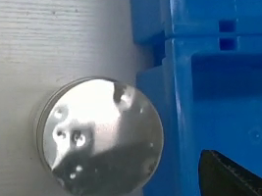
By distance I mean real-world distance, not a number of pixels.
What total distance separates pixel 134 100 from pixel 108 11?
6.78 inches

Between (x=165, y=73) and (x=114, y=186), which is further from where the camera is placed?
(x=165, y=73)

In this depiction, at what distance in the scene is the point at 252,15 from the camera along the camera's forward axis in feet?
1.20

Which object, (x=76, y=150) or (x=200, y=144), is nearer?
(x=76, y=150)

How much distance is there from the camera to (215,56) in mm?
241

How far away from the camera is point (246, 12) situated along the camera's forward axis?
1.194ft

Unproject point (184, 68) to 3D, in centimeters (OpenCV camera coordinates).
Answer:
(3.0, -1.7, 22.8)

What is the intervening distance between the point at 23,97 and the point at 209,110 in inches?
6.45

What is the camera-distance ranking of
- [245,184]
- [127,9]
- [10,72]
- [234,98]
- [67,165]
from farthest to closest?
[234,98] → [127,9] → [10,72] → [67,165] → [245,184]

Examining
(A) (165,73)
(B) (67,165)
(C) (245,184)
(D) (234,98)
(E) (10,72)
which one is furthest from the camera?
(D) (234,98)

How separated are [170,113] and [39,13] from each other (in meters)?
0.15

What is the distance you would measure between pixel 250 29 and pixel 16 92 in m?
0.18

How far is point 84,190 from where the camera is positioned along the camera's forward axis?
172mm

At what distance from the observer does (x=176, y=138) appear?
0.23m

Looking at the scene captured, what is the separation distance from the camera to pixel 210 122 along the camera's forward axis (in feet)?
1.15

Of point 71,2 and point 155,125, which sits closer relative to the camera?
point 155,125

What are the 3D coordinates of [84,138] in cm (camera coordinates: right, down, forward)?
(-2.1, 1.8, 17.1)

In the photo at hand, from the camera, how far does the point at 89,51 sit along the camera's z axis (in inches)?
12.82

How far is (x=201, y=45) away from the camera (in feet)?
0.76

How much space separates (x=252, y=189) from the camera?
0.10 metres

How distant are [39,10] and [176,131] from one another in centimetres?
16.1

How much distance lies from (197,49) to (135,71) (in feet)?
0.37

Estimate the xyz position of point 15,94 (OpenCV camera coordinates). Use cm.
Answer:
(-9.4, -0.3, 30.7)
